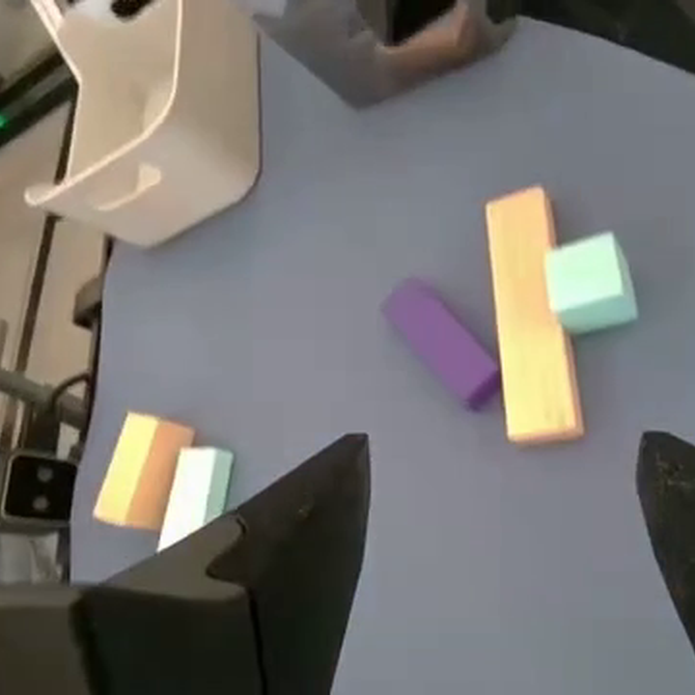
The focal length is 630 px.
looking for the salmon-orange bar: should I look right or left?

Right

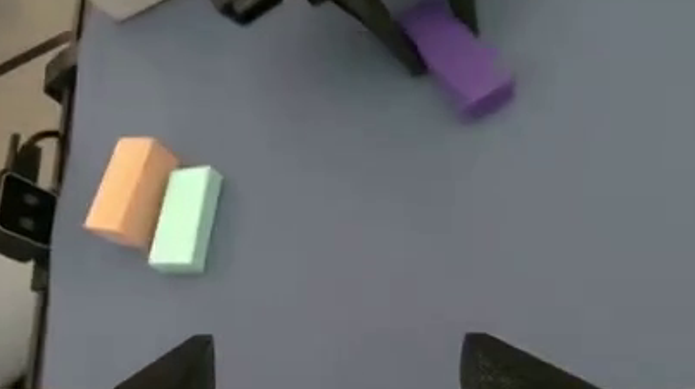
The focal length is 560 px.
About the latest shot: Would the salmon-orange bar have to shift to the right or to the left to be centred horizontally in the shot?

Right

